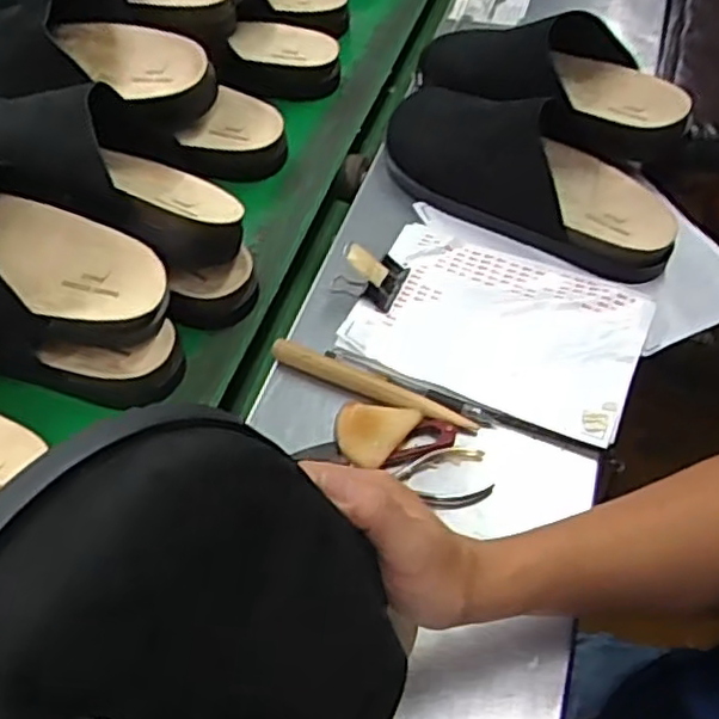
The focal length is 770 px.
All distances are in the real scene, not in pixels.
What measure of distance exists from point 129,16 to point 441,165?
1.072ft

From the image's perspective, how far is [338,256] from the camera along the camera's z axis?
2.078 feet

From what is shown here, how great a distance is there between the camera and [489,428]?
0.546 metres

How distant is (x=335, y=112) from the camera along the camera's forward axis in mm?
798

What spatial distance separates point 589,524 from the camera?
421 mm

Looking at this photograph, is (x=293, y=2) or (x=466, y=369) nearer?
(x=466, y=369)

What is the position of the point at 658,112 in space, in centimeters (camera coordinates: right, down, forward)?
(26.1, -21.5, 66.9)

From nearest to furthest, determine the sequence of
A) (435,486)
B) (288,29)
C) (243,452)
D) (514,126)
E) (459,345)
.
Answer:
1. (243,452)
2. (435,486)
3. (459,345)
4. (514,126)
5. (288,29)

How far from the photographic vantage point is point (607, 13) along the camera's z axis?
0.891 metres

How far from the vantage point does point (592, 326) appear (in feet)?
1.943

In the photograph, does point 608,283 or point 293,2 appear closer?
point 608,283

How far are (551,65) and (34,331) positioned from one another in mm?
544

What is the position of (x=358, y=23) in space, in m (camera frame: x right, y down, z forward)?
(-0.001, -0.395, 0.903)

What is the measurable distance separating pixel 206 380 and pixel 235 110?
11.38 inches

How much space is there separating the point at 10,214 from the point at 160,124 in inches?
7.36

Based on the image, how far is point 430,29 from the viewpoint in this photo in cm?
100.9

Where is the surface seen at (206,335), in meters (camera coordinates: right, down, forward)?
(-0.125, -0.020, 0.624)

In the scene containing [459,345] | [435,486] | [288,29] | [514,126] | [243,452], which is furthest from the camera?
[288,29]

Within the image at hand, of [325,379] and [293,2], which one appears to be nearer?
[325,379]

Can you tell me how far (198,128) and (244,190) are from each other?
0.230 ft

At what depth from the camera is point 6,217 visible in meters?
0.559

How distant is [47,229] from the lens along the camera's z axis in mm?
561
